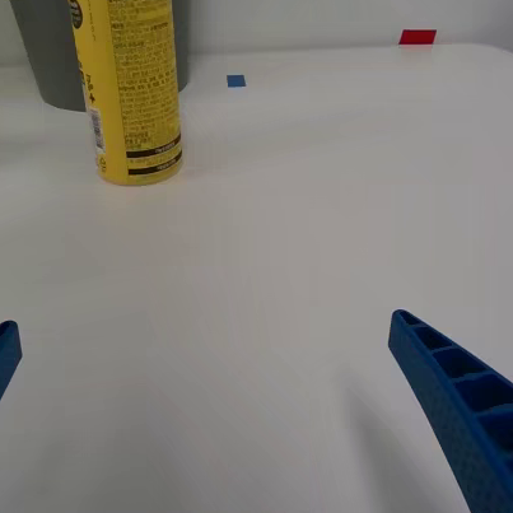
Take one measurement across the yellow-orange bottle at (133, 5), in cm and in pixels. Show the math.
Actual span ≈ 6.0 cm
Edges: (70, 11), (170, 2)
Span in the image = √((170 - 70)² + (11 - 2)²) = 100 px
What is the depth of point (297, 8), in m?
0.600
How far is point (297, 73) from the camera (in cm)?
54.7
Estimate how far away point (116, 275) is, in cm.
26.7
